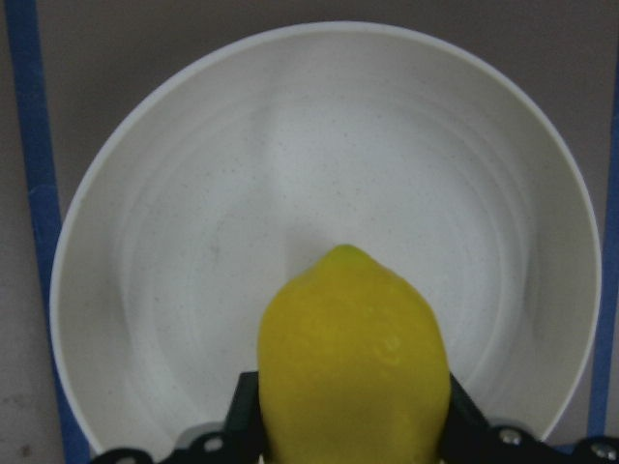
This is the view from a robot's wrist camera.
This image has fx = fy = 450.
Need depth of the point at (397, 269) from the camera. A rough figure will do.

18 cm

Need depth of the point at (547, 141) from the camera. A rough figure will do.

16 cm

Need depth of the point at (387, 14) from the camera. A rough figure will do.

17 cm

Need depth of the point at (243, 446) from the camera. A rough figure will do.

11 cm

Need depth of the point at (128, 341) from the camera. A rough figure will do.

17 cm

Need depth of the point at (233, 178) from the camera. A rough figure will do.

17 cm

